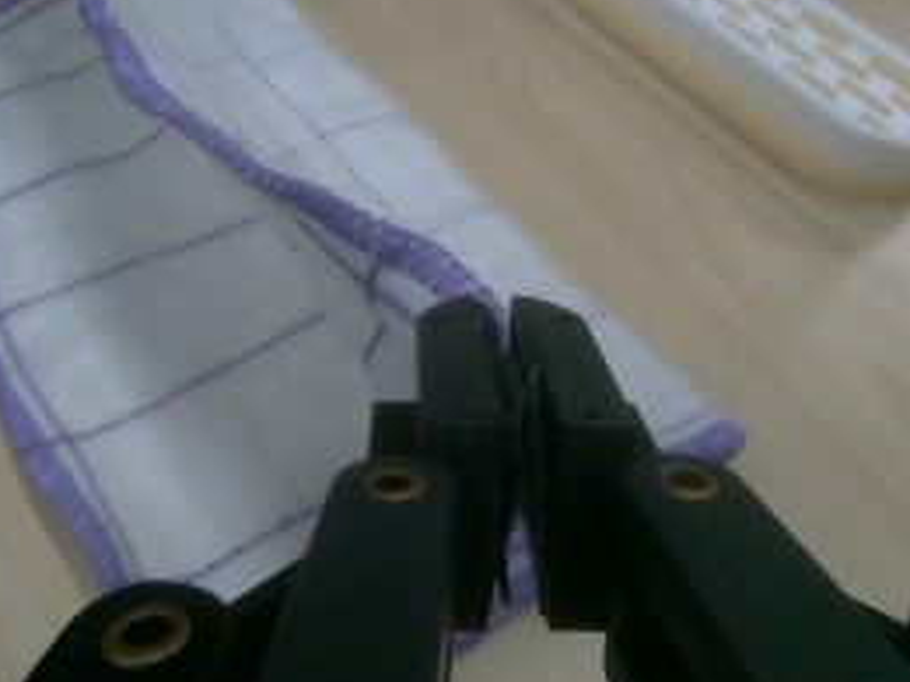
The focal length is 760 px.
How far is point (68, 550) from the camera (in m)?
0.17
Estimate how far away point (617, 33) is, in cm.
28.6
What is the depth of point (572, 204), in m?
0.24
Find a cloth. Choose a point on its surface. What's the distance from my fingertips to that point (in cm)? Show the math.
Where the fingertips would meet: pixel (481, 366), depth ~ 11.2 cm
Cloth: pixel (204, 222), depth ~ 22.5 cm
Ahead = object depth - fingertip depth = 22.5 - 11.2 = 11.3 cm
Right of the fingertips ~ -7.3 cm
Down from the fingertips ~ -3.4 cm
Total distance = sqrt(ahead**2 + right**2 + down**2) = sqrt(11.3**2 + (-7.3)**2 + (-3.4)**2) = 13.9 cm
